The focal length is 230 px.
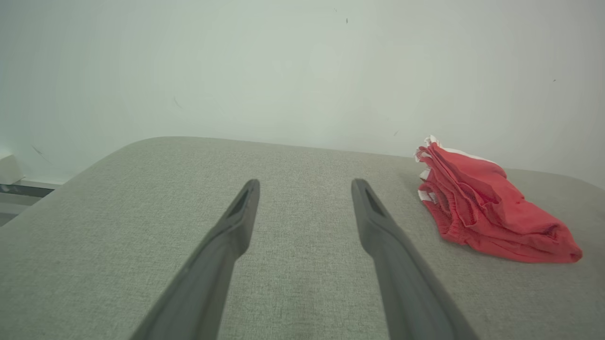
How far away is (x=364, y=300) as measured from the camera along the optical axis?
19.9cm

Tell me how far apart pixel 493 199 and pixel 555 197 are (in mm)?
289

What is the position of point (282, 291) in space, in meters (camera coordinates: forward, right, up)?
(0.199, -0.017, -0.098)

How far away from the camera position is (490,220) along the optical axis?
23.8 centimetres

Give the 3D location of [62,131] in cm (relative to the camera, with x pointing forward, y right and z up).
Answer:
(64.7, -71.9, 14.3)

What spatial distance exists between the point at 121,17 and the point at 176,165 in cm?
44.7

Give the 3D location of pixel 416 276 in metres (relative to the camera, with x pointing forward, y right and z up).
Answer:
(0.064, 0.032, -0.027)

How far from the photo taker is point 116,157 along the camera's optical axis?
38.6 centimetres

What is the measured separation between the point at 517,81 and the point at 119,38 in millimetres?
1004

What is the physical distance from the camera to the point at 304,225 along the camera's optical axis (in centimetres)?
26.2

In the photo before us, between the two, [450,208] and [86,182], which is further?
[86,182]

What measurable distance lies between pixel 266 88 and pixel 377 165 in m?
0.35

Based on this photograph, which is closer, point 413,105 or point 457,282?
point 457,282

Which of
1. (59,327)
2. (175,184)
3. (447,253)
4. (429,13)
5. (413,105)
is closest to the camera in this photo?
(59,327)

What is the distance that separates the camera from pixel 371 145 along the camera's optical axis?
2.153 feet

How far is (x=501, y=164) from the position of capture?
67.8 centimetres

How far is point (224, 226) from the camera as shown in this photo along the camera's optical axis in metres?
0.08

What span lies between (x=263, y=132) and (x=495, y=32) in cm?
61.7

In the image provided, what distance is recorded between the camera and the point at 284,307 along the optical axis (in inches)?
7.44

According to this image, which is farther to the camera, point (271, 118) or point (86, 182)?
point (271, 118)

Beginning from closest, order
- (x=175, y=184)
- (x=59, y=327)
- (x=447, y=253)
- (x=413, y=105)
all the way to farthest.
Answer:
(x=59, y=327) → (x=447, y=253) → (x=175, y=184) → (x=413, y=105)

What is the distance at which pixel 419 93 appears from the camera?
58.5 cm

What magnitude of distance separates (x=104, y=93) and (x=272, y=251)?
0.69m
